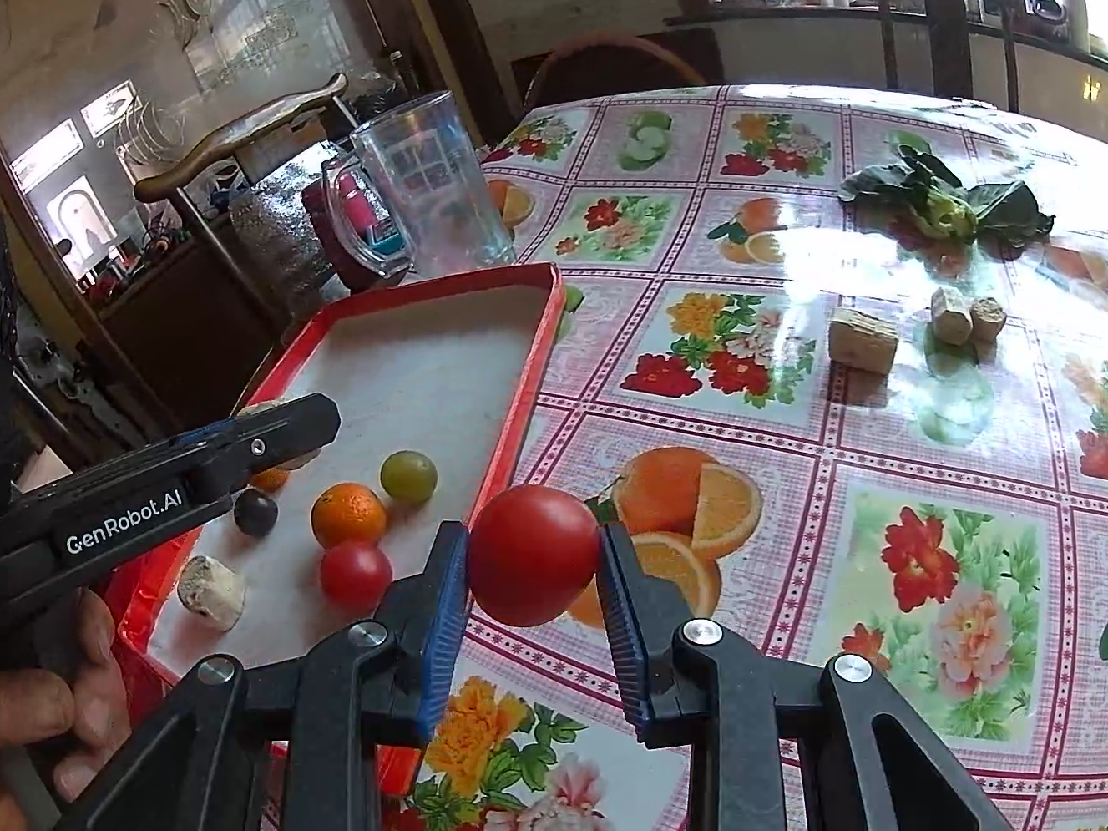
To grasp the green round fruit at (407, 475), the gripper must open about 2.8 cm.
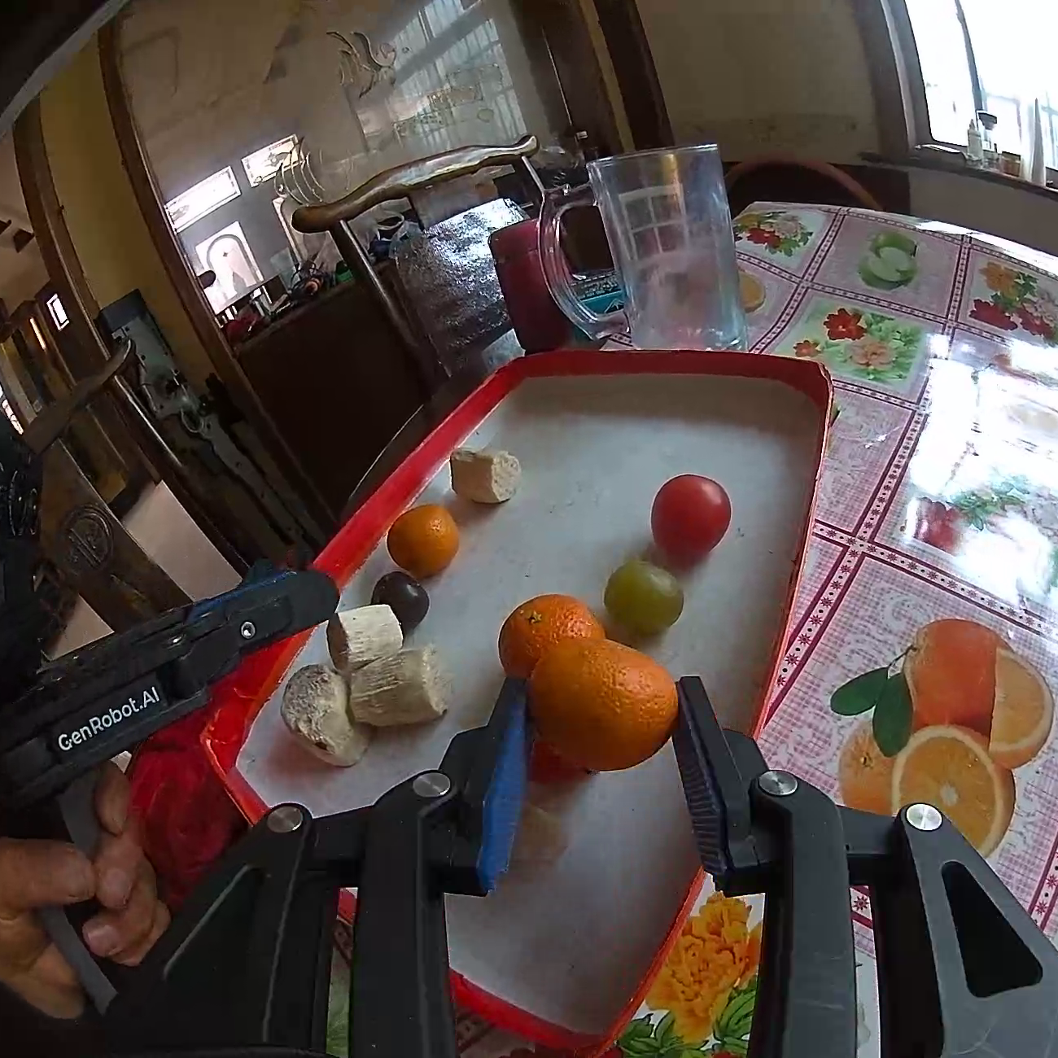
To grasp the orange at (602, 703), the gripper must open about 3.3 cm.
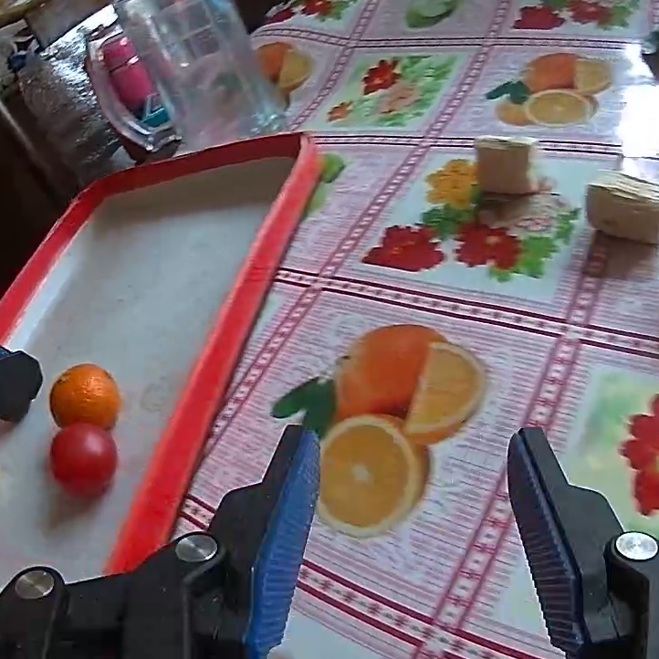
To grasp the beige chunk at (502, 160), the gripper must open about 2.9 cm.
